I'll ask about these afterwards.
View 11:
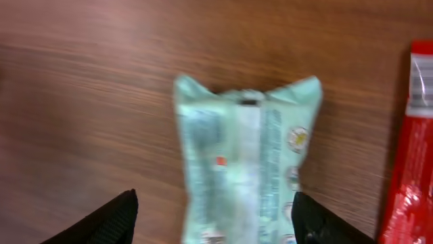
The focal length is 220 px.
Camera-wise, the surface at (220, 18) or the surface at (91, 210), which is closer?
The surface at (220, 18)
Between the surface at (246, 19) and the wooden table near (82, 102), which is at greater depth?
The wooden table near (82, 102)
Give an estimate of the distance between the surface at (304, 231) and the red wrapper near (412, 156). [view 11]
0.089 meters
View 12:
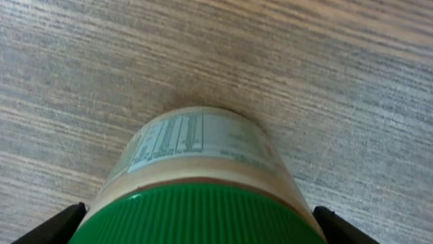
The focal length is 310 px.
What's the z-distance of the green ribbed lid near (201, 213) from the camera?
0.063 meters
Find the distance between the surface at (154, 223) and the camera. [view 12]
0.060 meters
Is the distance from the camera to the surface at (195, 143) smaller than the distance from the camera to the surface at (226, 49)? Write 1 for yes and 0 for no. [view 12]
1
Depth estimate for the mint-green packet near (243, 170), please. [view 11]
0.119 meters
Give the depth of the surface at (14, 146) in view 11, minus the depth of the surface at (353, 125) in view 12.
0.060 meters
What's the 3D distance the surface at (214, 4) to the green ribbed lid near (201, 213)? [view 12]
0.078 meters
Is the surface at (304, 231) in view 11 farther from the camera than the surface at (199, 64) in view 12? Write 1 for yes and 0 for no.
0
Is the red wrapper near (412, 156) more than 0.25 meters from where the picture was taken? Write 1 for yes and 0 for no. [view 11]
0
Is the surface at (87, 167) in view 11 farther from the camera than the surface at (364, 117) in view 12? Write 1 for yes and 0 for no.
1
